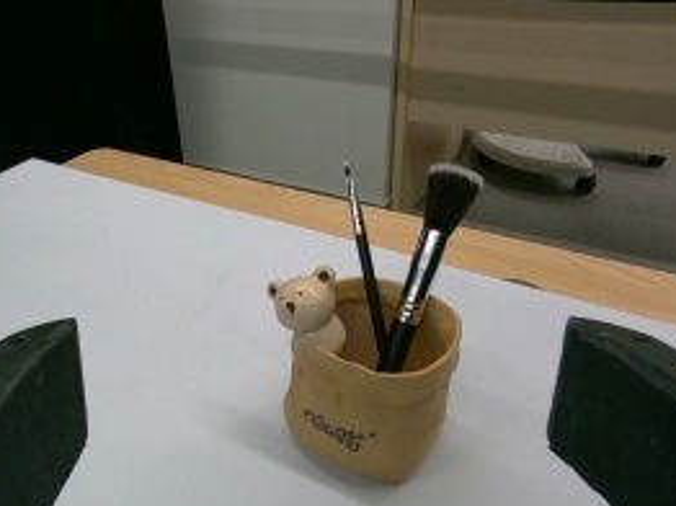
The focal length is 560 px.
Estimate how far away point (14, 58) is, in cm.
141.2
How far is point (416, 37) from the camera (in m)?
1.358
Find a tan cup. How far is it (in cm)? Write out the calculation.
Pixel: (365, 416)
Edges: (293, 361), (444, 398)
Size in pixels = √((444 - 293)² + (398 - 361)²) = 155 px
True size ≈ 7.0 cm
Depth = focal length · true size / size in pixels = 560 · 7.0 / 155 = 25.3 cm
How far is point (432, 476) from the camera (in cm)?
28.1
